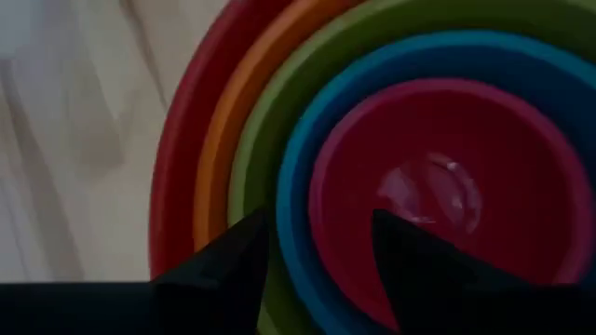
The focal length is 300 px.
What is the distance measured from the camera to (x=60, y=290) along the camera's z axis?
0.03 metres

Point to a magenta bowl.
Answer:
(466, 140)

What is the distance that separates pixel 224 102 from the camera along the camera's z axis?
0.403 ft

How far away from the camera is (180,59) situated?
10.00 inches

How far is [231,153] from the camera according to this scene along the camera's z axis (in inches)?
4.92

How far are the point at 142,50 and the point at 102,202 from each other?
13.5 cm

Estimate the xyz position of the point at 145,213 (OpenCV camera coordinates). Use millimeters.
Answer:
(-122, 34, 237)

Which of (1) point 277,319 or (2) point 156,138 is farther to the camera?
(2) point 156,138

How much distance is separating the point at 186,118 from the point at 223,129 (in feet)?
0.05

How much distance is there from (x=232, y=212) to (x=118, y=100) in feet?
0.67

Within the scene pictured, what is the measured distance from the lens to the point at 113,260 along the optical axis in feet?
0.77

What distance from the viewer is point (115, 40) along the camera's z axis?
0.887ft

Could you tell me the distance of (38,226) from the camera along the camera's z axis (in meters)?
0.25

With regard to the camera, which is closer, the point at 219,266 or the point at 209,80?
the point at 219,266

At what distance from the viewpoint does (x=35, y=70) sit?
282 millimetres

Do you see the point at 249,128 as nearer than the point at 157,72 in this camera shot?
Yes

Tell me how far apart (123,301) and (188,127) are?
95 millimetres

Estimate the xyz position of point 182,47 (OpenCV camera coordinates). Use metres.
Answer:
(-0.101, -0.105, 0.256)
